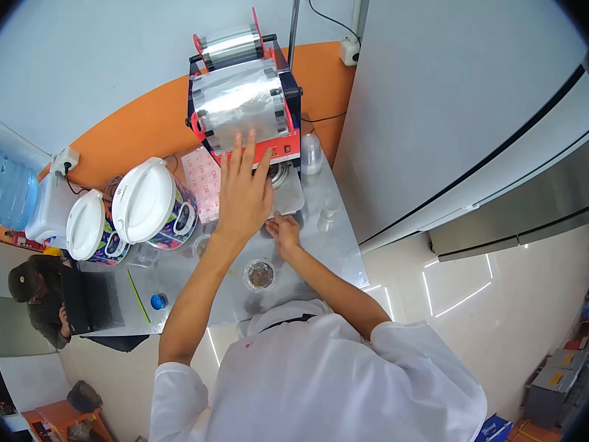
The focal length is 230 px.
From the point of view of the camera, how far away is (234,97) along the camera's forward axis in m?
0.29

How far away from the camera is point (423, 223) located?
0.55 m

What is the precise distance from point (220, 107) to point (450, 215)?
513mm

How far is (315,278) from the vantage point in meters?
0.48

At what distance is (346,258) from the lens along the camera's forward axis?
69.5cm

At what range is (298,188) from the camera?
24.39 inches

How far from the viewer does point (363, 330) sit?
1.297 ft

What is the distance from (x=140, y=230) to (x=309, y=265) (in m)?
0.47

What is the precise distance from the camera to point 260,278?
60.4 centimetres

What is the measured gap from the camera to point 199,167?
78.5 centimetres

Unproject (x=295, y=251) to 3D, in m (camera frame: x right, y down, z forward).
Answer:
(0.003, 0.069, 0.513)

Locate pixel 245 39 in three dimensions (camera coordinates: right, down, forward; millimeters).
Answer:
(-102, -391, 361)

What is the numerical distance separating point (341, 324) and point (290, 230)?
246 millimetres

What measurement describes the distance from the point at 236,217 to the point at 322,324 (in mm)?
236

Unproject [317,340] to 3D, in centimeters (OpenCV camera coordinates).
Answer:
(3.5, 18.0, 30.7)

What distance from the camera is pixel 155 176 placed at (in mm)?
545
